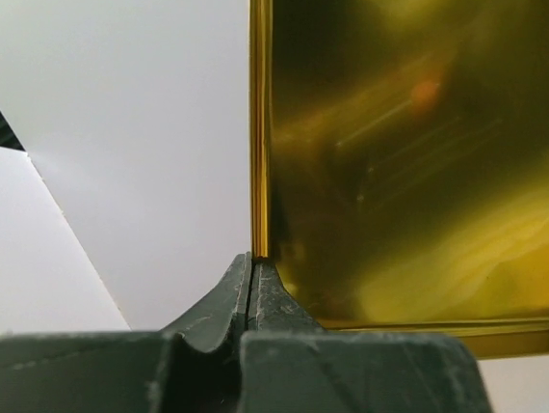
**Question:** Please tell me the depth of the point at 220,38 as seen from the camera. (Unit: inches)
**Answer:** I'd estimate 26.5 inches.

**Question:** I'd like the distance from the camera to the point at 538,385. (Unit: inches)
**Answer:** It's 26.0 inches away.

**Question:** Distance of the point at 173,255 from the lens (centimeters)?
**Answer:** About 69.5 centimeters from the camera.

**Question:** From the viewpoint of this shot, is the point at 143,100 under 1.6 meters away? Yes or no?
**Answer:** yes

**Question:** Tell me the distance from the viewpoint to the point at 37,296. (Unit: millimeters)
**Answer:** 527 millimeters or so.

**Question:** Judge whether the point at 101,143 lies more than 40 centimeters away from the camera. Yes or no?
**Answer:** yes

